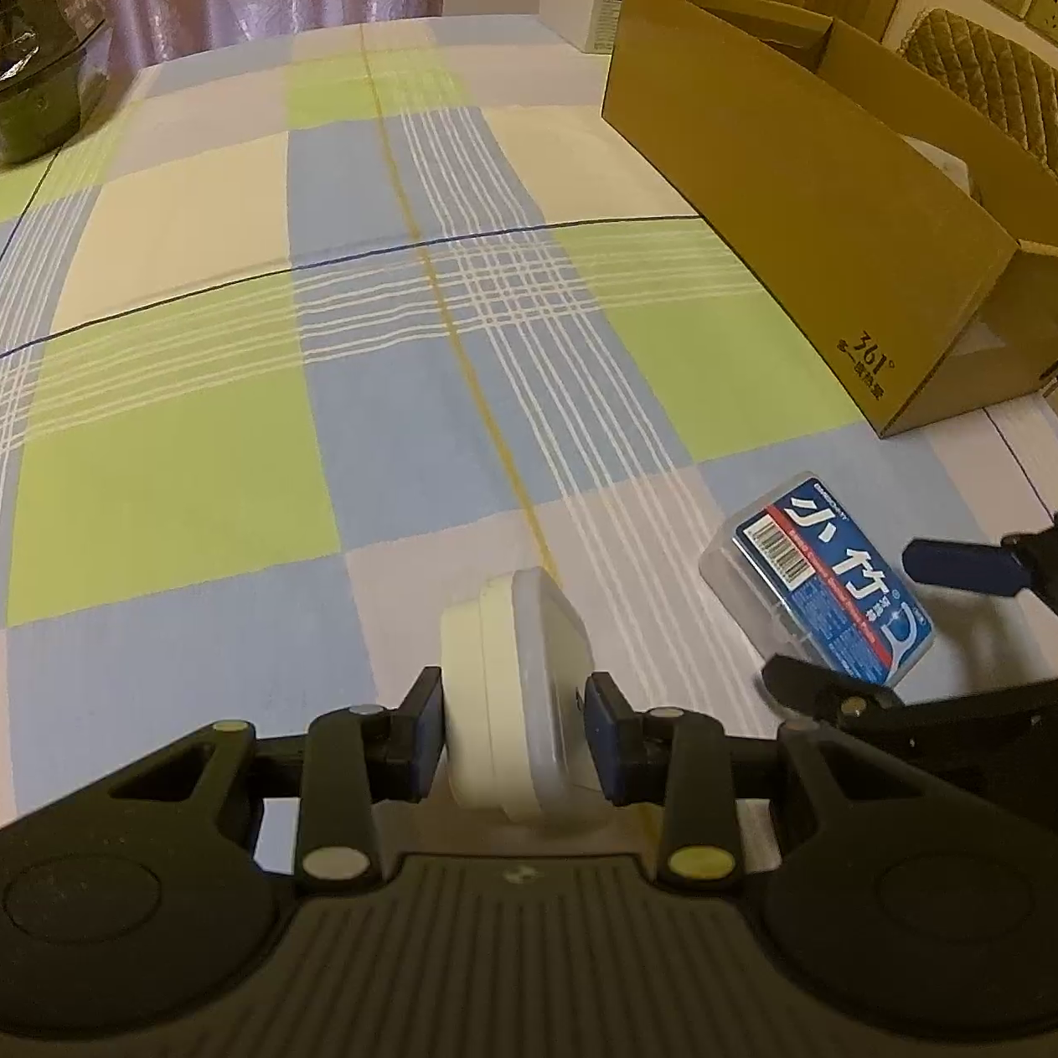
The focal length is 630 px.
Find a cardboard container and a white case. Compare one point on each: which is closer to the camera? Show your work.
Cardboard container: at (825, 209), depth: about 25.0 cm
White case: at (513, 695), depth: about 13.0 cm
Depths: 13.0 < 25.0
Answer: white case
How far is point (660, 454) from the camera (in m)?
0.25
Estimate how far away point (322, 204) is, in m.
0.32
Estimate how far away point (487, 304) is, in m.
0.29
